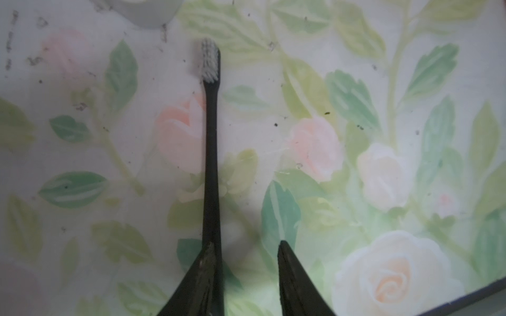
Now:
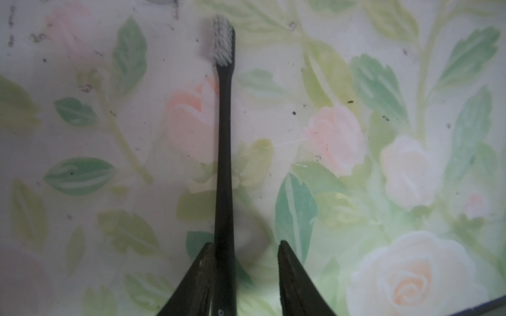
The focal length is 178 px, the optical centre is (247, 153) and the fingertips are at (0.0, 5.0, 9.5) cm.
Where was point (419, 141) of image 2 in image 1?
[392, 148]
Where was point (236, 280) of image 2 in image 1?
[224, 284]
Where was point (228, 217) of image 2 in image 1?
[216, 224]
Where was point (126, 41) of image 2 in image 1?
[118, 62]
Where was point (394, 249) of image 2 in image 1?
[374, 248]
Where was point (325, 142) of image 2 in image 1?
[305, 150]
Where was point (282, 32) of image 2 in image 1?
[262, 52]
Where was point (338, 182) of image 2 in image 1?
[319, 187]
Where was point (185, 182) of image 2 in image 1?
[175, 192]
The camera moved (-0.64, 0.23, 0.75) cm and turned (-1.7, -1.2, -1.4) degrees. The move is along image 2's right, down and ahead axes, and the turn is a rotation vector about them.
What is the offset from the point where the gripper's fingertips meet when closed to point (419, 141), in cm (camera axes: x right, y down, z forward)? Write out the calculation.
Match in image 1: (392, 148)
Lens distortion: small
With the camera's turn undone = (392, 148) rotated by (1.7, 1.2, 1.4) degrees = (399, 146)
Disparity in x = 399 - 419 = -20 px
Pixels from centre = 399 - 247 = 152 px
Depth = (focal length * move right - pixels from centre * move ahead) / disparity = (178 * (-0.64) - 152 * 0.75) / (-20) = (-113.92 - 114) / (-20) = -227.92 / (-20) = 11.4 cm
Right of the camera = (x - centre x) * depth / focal length = (419 - 247) * 11.4 / 178 = 11.0 cm
Down from the camera = (y - centre y) * depth / focal length = (141 - 153) * 11.4 / 178 = -0.8 cm
From the fingertips = (right, down, depth) - fingertips = (11.0, -0.8, 11.4) - (0.0, 5.0, 9.5) = (11.0, -5.8, 1.9) cm
Between the fingers? no
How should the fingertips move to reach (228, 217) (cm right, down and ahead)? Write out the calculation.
Match in image 1: (216, 224)
Lens distortion: small
With the camera's turn undone = (216, 224) rotated by (1.7, 1.2, 1.4) degrees = (219, 217)
Disparity in x = 219 - 228 = -9 px, too small to triangulate
Depth: about 10.2 cm
Right of the camera: about -1.1 cm
Down from the camera: about 3.5 cm
From the fingertips = (right, down, depth) - fingertips = (-1.1, 3.5, 10.2) - (0.0, 5.0, 9.5) = (-1.1, -1.5, 0.7) cm
Between the fingers? maybe
